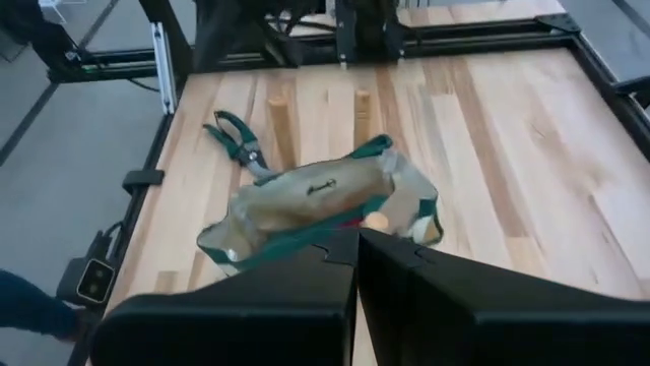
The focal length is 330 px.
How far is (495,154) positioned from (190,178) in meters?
0.461

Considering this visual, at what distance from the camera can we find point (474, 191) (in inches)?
17.86

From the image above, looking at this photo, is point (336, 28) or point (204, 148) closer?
point (204, 148)

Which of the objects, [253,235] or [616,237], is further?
[616,237]

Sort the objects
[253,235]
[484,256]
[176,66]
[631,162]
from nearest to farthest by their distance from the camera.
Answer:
[253,235]
[484,256]
[631,162]
[176,66]

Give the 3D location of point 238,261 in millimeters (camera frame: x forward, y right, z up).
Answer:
(269, -71, -63)

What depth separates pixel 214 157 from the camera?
0.525 m

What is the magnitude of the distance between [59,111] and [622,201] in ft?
8.028

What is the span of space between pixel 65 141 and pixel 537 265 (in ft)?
7.071

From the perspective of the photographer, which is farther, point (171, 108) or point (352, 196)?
point (171, 108)

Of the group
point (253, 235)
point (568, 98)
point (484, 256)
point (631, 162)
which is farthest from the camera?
point (568, 98)

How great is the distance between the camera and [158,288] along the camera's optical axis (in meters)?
0.410

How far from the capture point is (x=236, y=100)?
23.52 inches

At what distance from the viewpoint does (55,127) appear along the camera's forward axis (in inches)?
71.22

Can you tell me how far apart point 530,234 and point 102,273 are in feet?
1.745

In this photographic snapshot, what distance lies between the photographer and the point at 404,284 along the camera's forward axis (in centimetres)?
6.4

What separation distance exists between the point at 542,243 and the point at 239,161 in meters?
0.433

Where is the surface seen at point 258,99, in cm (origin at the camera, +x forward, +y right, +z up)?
(59.5, -12.1, 15.4)

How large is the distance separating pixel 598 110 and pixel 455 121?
0.747 feet

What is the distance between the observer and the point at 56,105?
6.270ft

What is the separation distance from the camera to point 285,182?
12.70 inches

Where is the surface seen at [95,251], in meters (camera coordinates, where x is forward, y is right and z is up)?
(0.408, -0.287, -0.084)

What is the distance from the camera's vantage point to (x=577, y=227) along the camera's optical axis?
414 millimetres
